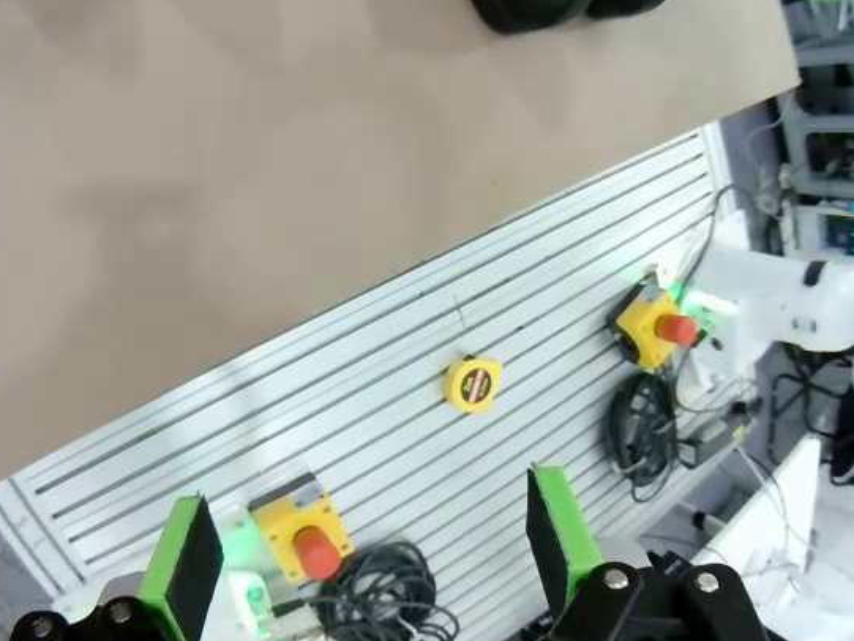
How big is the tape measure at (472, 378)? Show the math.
Actual span: about 5.8 cm
Opposite edges: (466, 411), (476, 358)
Span in pixels = sqrt((476 - 466)^2 + (411 - 358)^2) = 54 px
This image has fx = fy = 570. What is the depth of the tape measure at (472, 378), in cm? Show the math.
Depth = focal length * actual span / span in pixels = 570 * 5.8 / 54 = 61.2 cm
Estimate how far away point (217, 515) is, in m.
0.549
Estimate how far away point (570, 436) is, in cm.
71.1
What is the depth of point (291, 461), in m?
0.570
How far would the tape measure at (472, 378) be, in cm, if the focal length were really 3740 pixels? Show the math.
Depth = focal length * actual span / span in pixels = 3740 * 5.8 / 54 = 401.7 cm
